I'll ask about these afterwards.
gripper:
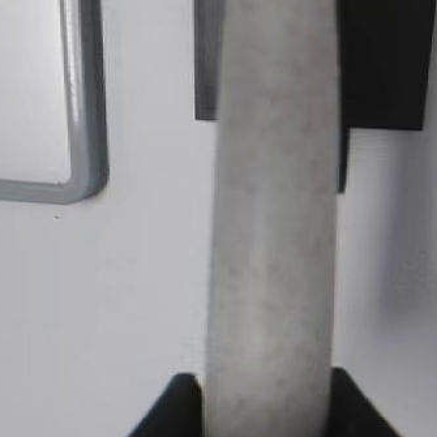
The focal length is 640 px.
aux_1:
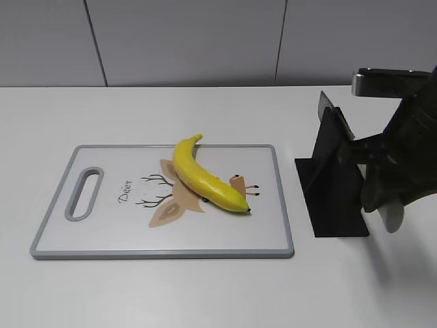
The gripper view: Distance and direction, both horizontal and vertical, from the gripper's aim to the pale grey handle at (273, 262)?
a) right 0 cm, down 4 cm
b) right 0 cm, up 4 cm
b
